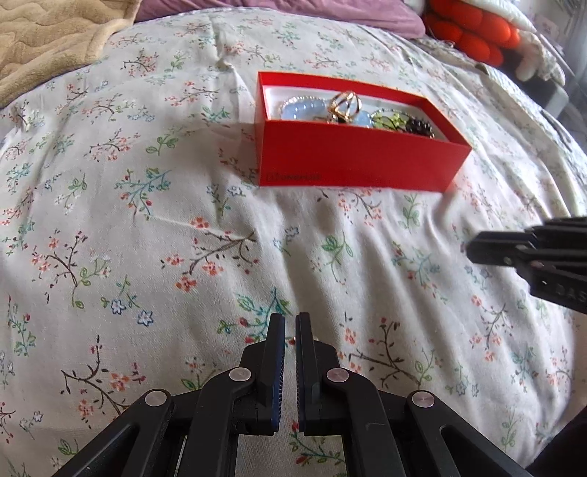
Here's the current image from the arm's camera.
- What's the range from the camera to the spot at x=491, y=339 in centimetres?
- It's 15.1 centimetres away.
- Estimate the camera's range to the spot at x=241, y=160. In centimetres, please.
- Looks like 19.9 centimetres.
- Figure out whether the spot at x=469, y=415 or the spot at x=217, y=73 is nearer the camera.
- It looks like the spot at x=469, y=415 is nearer.
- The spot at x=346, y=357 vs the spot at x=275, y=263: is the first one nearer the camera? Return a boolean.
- True
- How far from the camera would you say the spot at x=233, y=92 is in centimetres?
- Its depth is about 25.6 centimetres.
